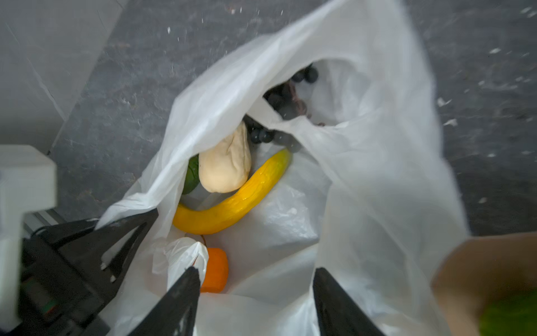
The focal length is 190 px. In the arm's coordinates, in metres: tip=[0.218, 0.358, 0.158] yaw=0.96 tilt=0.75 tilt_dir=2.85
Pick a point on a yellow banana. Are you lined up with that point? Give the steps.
Yellow banana: at (241, 197)
Where the gripper would land if lowered straight down: (288, 240)
Gap right in the picture ≈ -0.051 m
Gap up in the picture ≈ 0.046 m
Picture right, in the arm's axes = (cos(yaw), sin(yaw)) = (cos(0.96), sin(0.96)) = (0.574, 0.819)
Picture up, in the arm's axes = (-sin(yaw), cos(yaw)) = (-0.819, 0.574)
Move = gap right × picture right + gap up × picture up = -0.051 × (0.574, 0.819) + 0.046 × (-0.819, 0.574) = (-0.067, -0.015) m
Goal = tip + move = (0.218, 0.358) + (-0.067, -0.015) = (0.151, 0.343) m
Distance to move = √((-0.067)² + (-0.015)²) = 0.069 m
Lined up (within 0.02 m)? 0.069 ≥ 0.02, so no
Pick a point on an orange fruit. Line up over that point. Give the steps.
Orange fruit: at (215, 273)
Where the gripper would land if lowered straight down: (288, 240)
Gap right in the picture ≈ -0.083 m
Gap up in the picture ≈ -0.034 m
Picture right, in the arm's axes = (cos(yaw), sin(yaw)) = (cos(0.96), sin(0.96)) = (0.574, 0.819)
Picture up, in the arm's axes = (-sin(yaw), cos(yaw)) = (-0.819, 0.574)
Move = gap right × picture right + gap up × picture up = -0.083 × (0.574, 0.819) + (-0.034) × (-0.819, 0.574) = (-0.020, -0.087) m
Goal = tip + move = (0.218, 0.358) + (-0.020, -0.087) = (0.198, 0.271) m
Distance to move = √((-0.020)² + (-0.087)²) = 0.089 m
Lined up to begin with (within 0.02 m)? 0.089 ≥ 0.02, so no
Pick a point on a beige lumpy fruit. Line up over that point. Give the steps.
Beige lumpy fruit: at (227, 165)
Where the gripper would land if lowered straight down: (288, 240)
Gap right in the picture ≈ -0.063 m
Gap up in the picture ≈ 0.079 m
Picture right, in the arm's axes = (cos(yaw), sin(yaw)) = (cos(0.96), sin(0.96)) = (0.574, 0.819)
Picture up, in the arm's axes = (-sin(yaw), cos(yaw)) = (-0.819, 0.574)
Move = gap right × picture right + gap up × picture up = -0.063 × (0.574, 0.819) + 0.079 × (-0.819, 0.574) = (-0.101, -0.006) m
Goal = tip + move = (0.218, 0.358) + (-0.101, -0.006) = (0.117, 0.352) m
Distance to move = √((-0.101)² + (-0.006)²) = 0.101 m
Lined up to begin with (within 0.02 m)? 0.101 ≥ 0.02, so no
